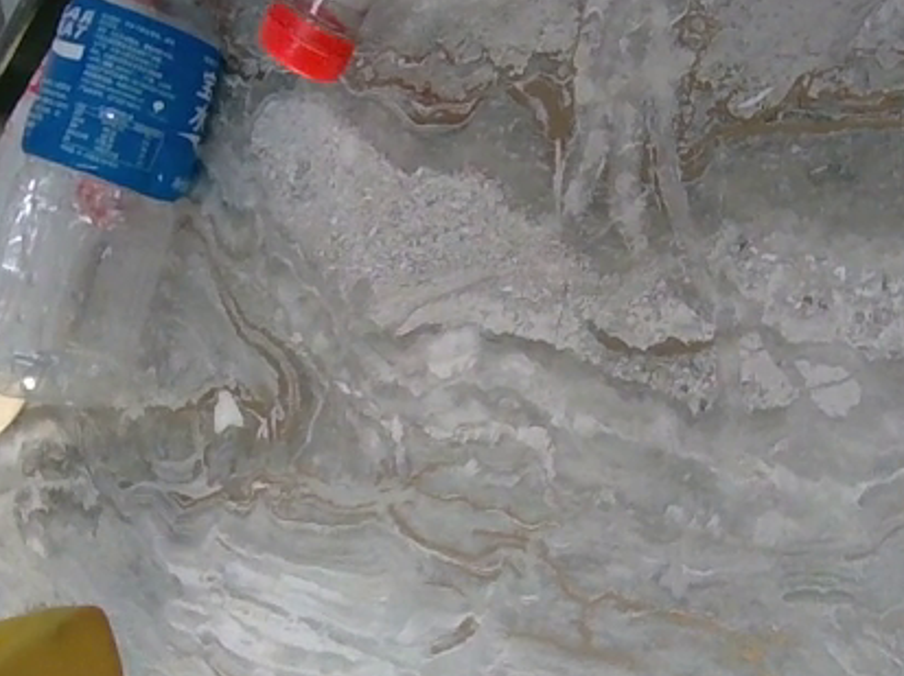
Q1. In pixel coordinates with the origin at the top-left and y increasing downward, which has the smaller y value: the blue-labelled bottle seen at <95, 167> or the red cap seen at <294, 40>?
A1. the red cap

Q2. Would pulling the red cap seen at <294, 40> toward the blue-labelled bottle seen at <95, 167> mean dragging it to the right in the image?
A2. no

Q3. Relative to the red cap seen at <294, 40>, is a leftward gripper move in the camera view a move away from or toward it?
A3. toward

